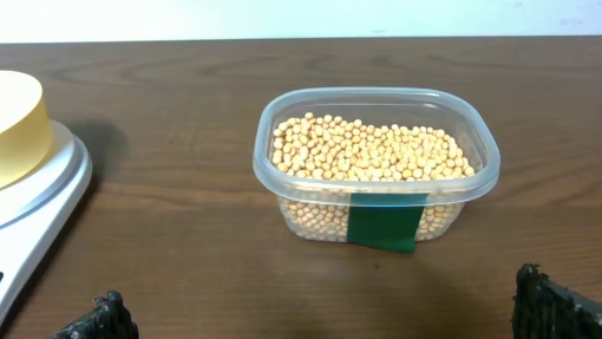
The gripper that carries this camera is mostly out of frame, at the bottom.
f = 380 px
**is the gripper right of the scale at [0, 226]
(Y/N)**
Y

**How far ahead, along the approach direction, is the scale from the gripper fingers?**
15.5 cm ahead.

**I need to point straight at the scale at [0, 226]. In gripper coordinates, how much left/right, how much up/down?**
Go 21.7 cm to the left and 6.5 cm down.

